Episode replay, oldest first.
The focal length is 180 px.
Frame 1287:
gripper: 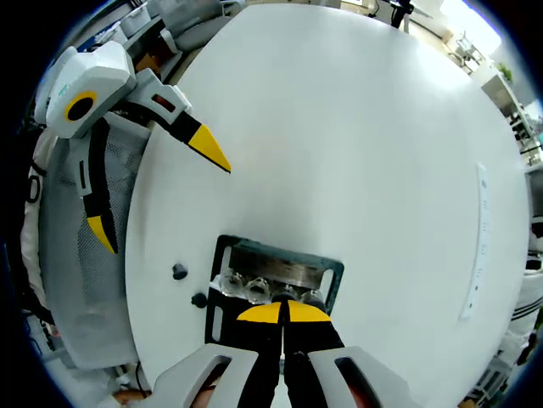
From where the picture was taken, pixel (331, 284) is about 178 mm away.
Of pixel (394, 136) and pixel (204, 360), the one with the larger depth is pixel (394, 136).
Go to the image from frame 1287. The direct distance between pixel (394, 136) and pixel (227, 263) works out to 262 mm.
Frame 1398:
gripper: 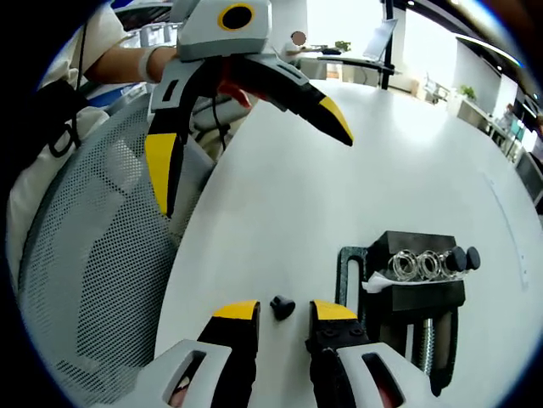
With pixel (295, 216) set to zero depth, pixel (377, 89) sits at 282 mm.
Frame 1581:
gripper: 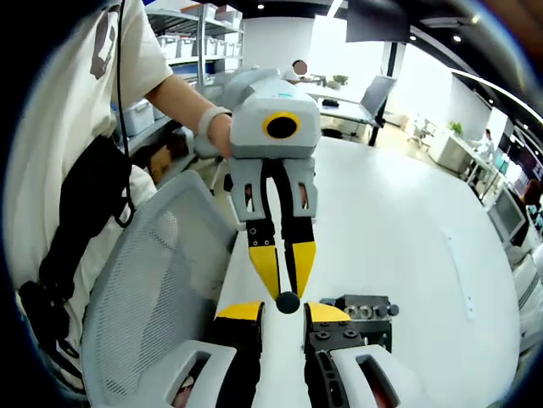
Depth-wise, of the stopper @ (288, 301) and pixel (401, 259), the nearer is the stopper @ (288, 301).
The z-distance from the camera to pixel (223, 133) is 201 mm.
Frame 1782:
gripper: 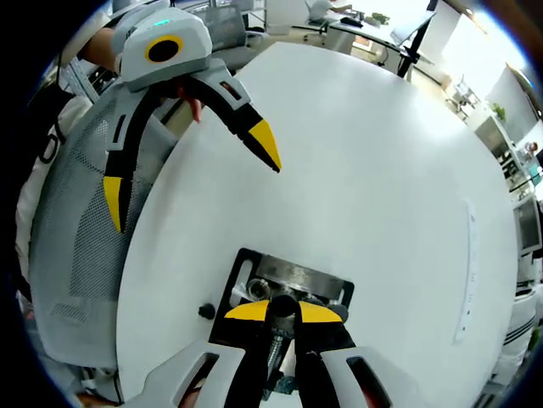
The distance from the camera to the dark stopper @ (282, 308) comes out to 116 mm.
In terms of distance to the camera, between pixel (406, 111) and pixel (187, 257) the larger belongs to pixel (406, 111).
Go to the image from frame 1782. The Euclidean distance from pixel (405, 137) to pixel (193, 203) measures 389 mm.
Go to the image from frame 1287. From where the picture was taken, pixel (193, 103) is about 206 mm away.
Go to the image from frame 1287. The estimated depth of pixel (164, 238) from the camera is 194 mm.
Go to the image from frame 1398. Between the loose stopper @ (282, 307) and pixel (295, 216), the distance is 92 mm.
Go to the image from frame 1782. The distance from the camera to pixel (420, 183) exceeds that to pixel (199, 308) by 69 mm.
